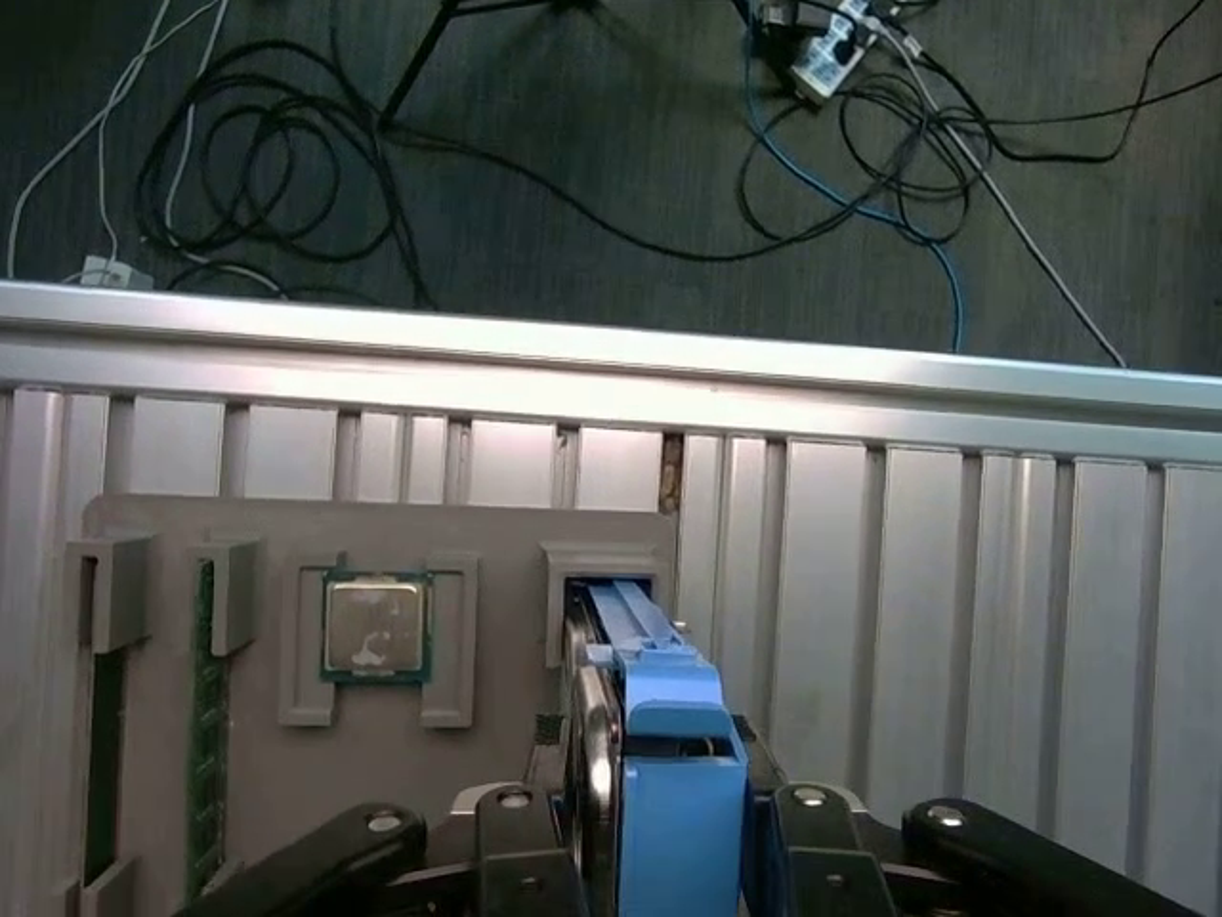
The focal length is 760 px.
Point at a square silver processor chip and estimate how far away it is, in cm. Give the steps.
Pixel: (375, 612)
Opposite edges: (374, 574), (374, 681)
Size in the image = 681 - 574 = 107 px
True size ≈ 3.7 cm
Depth = focal length × true size / size in the image = 760 × 3.7 / 107 = 26.3 cm
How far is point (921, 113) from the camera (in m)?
1.156
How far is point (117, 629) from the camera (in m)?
0.242
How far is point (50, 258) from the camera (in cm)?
106.9
